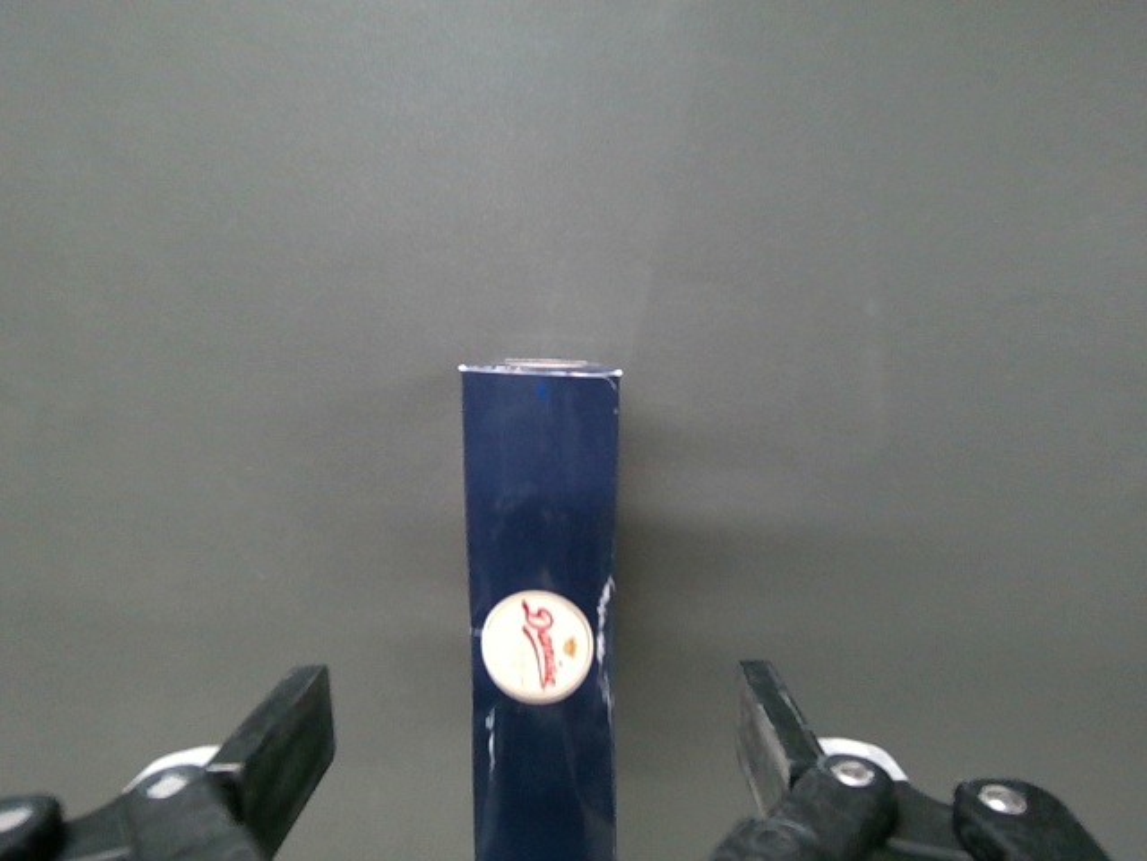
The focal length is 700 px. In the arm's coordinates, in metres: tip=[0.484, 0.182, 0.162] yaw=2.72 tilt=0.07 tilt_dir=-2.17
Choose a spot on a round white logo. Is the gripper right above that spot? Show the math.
Round white logo: pixel (540, 619)
Spot straight below the gripper: (534, 609)
Gap right in the picture ≈ 0.002 m
Gap up in the picture ≈ -0.002 m
Picture right, in the arm's axes = (cos(yaw), sin(yaw)) = (cos(2.72), sin(2.72)) = (-0.912, 0.409)
Picture up, in the arm's axes = (-sin(yaw), cos(yaw)) = (-0.409, -0.912)
Move = gap right × picture right + gap up × picture up = 0.002 × (-0.912, 0.409) + (-0.002) × (-0.409, -0.912) = (-0.001, 0.003) m
Target = tip + move = (0.484, 0.182) + (-0.001, 0.003) = (0.483, 0.185) m
Distance to move = √((-0.001)² + 0.003²) = 0.003 m
Lined up (within 0.02 m)? 0.003 < 0.02, so yes
